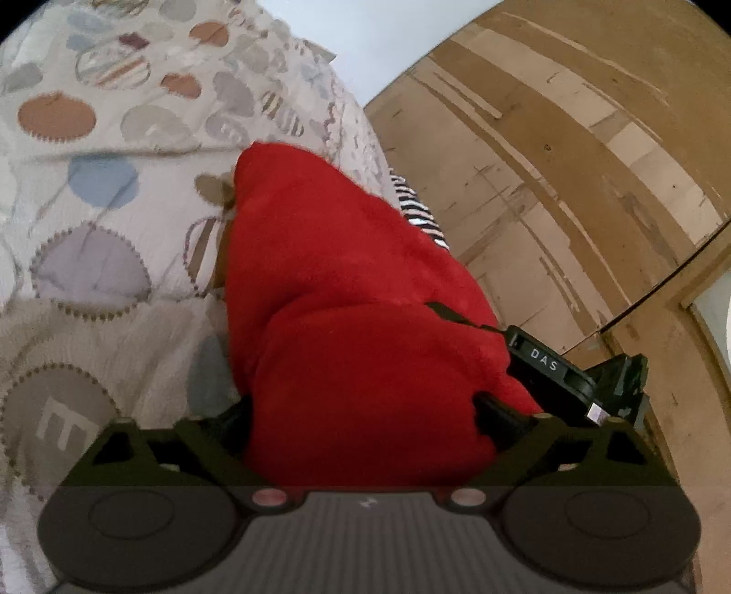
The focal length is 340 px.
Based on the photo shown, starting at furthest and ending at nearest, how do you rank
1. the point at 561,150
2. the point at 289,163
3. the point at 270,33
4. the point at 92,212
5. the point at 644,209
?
the point at 561,150, the point at 644,209, the point at 270,33, the point at 289,163, the point at 92,212

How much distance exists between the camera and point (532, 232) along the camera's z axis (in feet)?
2.66

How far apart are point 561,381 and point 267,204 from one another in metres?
0.22

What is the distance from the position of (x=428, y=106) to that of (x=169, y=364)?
1.34m

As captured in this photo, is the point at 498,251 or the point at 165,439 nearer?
the point at 165,439

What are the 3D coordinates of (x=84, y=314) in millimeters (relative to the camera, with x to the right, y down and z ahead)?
(-126, -1, 110)

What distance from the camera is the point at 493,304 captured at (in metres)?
0.85

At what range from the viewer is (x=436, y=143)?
106.7cm

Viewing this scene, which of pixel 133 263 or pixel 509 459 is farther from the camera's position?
pixel 133 263

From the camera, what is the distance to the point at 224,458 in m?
0.07

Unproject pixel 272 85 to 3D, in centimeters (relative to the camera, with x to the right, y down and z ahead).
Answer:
(-13.8, -33.1, 38.5)

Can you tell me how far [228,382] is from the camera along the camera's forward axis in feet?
0.50

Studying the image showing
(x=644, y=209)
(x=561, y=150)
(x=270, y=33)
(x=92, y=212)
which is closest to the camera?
(x=92, y=212)

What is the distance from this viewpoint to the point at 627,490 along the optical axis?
0.05m

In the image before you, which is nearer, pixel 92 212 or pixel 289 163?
pixel 92 212

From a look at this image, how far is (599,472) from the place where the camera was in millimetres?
58

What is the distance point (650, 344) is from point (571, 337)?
0.21m

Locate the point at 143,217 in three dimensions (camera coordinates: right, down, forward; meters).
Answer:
(-0.129, -0.057, 0.156)

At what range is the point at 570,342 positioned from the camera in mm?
706

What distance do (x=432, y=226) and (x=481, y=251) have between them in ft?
0.81

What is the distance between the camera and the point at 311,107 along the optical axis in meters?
0.46

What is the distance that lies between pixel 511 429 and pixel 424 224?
650mm

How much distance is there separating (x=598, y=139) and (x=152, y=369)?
107.6cm
